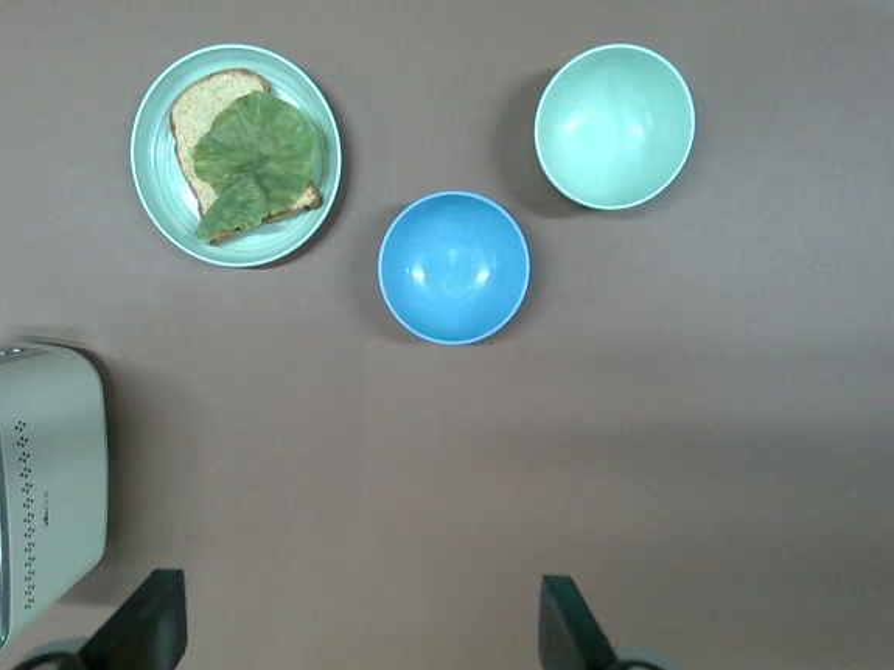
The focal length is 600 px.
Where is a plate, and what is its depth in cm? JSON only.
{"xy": [156, 173], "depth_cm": 57.4}
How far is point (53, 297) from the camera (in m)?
0.612
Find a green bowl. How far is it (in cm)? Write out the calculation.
Pixel: (613, 126)
Endpoints: (614, 44), (614, 210)
Size in the image = 210 - 44 = 166 px
True size: about 14.1 cm
Depth = focal length * true size / size in the image = 600 * 14.1 / 166 = 51.0 cm
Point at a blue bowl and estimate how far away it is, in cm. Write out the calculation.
Pixel: (453, 269)
Endpoints: (454, 191), (454, 344)
Size in the image = 344 - 191 = 153 px
True size: about 13.6 cm
Depth = focal length * true size / size in the image = 600 * 13.6 / 153 = 53.3 cm
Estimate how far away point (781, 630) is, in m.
0.640
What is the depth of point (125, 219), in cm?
59.5
